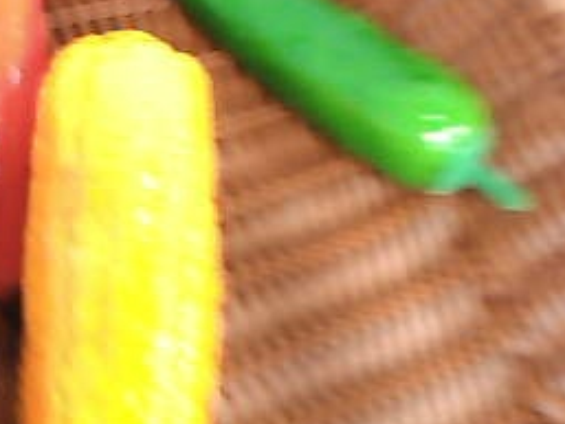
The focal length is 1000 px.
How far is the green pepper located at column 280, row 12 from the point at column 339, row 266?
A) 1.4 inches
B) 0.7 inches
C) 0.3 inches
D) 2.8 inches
D)
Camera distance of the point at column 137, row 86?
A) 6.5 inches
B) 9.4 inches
B)
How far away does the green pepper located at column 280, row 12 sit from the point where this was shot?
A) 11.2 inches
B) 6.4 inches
A)
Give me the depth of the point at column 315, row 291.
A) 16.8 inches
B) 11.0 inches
B)
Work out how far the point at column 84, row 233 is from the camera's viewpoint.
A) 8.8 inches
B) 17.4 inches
A)
